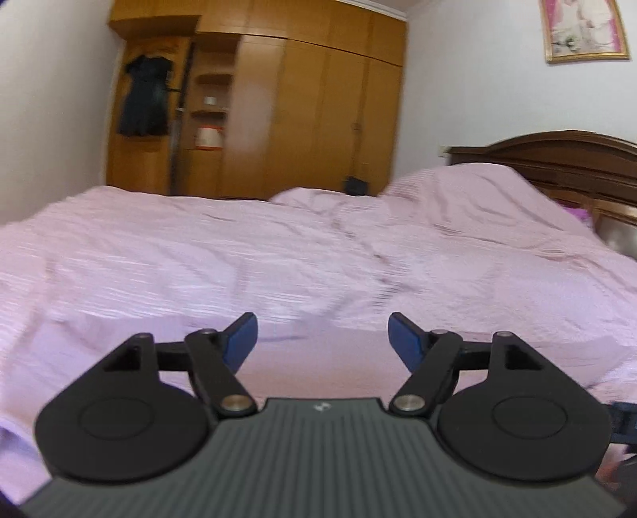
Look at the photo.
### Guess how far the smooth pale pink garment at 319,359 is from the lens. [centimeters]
30.4cm

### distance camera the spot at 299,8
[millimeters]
2516mm

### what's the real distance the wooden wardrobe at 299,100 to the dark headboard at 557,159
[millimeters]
2457mm

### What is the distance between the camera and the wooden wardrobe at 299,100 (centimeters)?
280.5cm

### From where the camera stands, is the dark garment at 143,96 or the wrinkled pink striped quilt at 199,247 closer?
The wrinkled pink striped quilt

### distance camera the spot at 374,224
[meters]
1.123m

